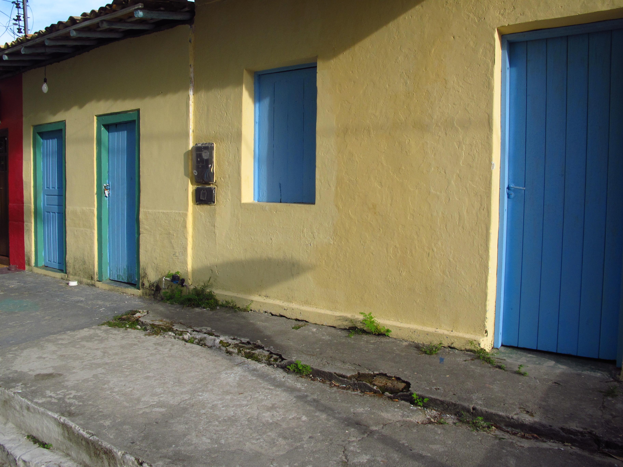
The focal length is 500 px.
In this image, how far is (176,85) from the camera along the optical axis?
5.96m

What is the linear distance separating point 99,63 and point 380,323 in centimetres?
529

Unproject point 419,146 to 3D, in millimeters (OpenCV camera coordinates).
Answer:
(905, -729, 4219)

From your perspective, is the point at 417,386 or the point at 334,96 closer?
the point at 417,386

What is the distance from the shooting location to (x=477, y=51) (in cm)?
393

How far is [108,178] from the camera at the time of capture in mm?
6945

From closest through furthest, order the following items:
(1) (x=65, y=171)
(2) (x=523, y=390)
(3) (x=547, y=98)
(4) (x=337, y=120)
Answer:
1. (2) (x=523, y=390)
2. (3) (x=547, y=98)
3. (4) (x=337, y=120)
4. (1) (x=65, y=171)

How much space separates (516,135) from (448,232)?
37.1 inches

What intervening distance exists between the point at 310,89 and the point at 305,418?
130 inches

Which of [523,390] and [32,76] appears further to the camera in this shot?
[32,76]

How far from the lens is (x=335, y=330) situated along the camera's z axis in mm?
4676

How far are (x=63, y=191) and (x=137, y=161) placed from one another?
1971mm

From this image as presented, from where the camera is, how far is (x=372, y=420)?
308 centimetres

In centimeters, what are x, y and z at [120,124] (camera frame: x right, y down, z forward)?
(-258, -147, 676)

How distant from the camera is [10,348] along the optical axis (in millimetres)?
4402

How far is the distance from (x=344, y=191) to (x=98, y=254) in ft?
13.4

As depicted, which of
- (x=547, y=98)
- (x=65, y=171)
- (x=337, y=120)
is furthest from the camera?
(x=65, y=171)

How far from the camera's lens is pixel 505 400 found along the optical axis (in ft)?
10.4

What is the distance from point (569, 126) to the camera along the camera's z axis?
3.81 m

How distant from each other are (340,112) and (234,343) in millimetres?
2306

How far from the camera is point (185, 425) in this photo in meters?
3.02

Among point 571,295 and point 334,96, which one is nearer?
point 571,295

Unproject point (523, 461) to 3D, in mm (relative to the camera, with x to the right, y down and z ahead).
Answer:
(1102, 1185, 2609)
